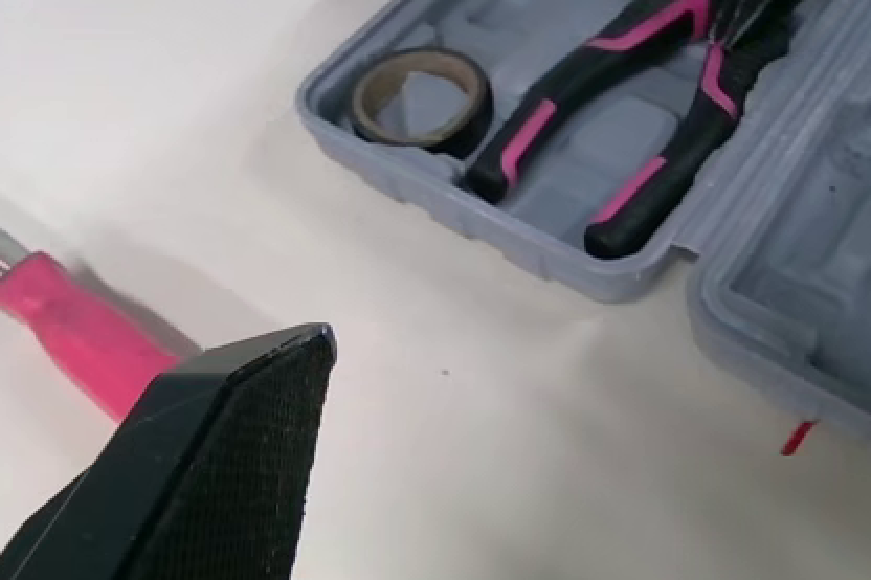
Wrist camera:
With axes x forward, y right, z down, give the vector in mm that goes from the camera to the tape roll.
249, -50, -62
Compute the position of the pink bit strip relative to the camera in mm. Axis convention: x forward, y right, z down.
249, 47, -87
